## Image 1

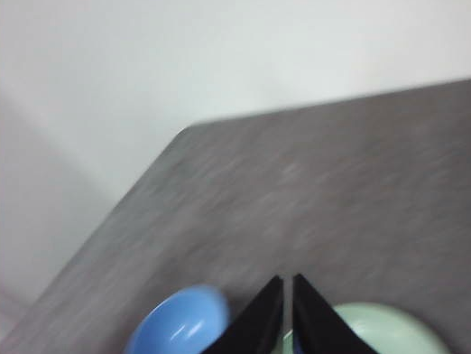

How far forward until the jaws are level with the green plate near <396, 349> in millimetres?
around 214 millimeters
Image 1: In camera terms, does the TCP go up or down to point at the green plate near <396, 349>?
down
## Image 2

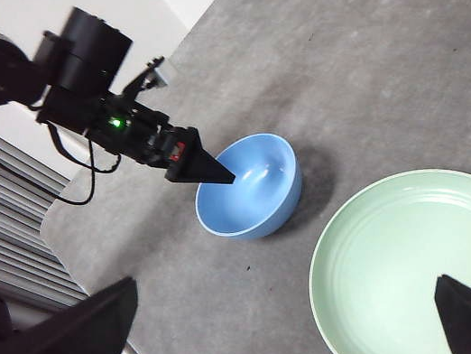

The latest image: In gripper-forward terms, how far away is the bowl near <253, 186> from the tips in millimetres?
around 385 millimeters
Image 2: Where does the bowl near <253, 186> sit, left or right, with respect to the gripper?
left
